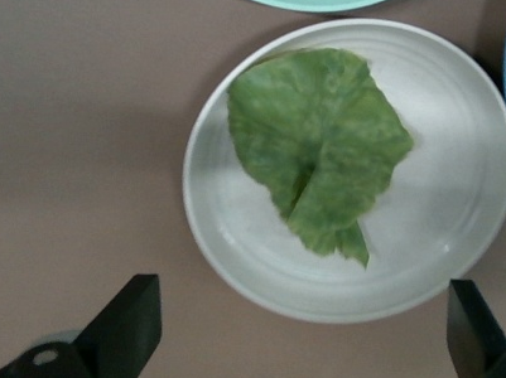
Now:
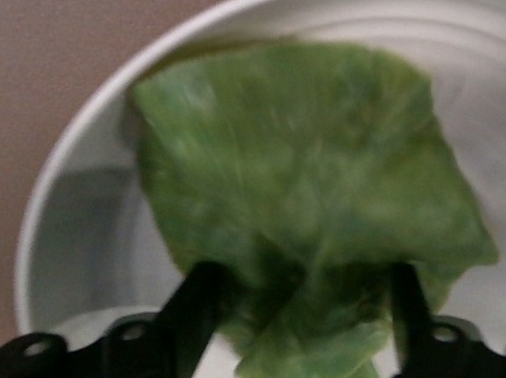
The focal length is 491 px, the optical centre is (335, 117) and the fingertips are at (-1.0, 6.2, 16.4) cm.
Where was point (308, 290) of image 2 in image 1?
[320, 169]
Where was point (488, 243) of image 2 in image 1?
[407, 136]
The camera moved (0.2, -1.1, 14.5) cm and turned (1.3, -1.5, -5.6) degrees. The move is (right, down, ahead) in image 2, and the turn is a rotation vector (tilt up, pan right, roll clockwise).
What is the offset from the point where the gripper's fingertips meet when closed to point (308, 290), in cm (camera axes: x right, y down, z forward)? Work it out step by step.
Match in image 1: (320, 169)
Lens distortion: small
Corrected for the turn = (320, 169) rotated by (-1.3, 1.5, 5.6) degrees = (327, 179)
Disparity in y = 179 - 290 = -111 px
Pixels from centre = 179 - 117 = 62 px
Depth = (focal length * move down - pixels from centre * move ahead) / disparity = (491 * (-1.1) - 62 * 14.5) / (-111) = (-540.1 - 899) / (-111) = -1439.1 / (-111) = 13.0 cm
Right of the camera = (x - centre x) * depth / focal length = (308 - 335) * 13.0 / 491 = -0.7 cm
Down from the camera = (y - centre y) * depth / focal length = (290 - 117) * 13.0 / 491 = 4.6 cm
From the fingertips = (right, down, depth) - fingertips = (-0.7, 4.6, 13.0) - (-1.0, 6.2, 16.4) = (0.3, -1.6, -3.4) cm
If I closed now, would that point be between the fingertips? no
